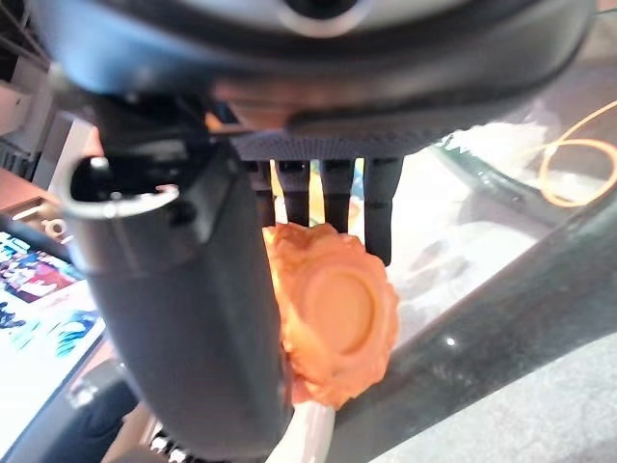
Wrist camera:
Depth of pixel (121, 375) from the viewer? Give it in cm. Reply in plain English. Pixel (121, 375) is at a depth of 15.9 centimeters.
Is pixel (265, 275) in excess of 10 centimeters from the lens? Nope
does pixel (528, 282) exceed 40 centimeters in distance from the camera Nope
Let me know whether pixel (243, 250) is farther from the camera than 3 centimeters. Yep
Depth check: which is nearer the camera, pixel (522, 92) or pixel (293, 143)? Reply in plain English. In this photo, of pixel (522, 92) and pixel (293, 143), the one closer to the camera is pixel (522, 92).
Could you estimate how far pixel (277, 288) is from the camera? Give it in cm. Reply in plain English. Looking through the camera, pixel (277, 288) is about 11.9 centimeters away.
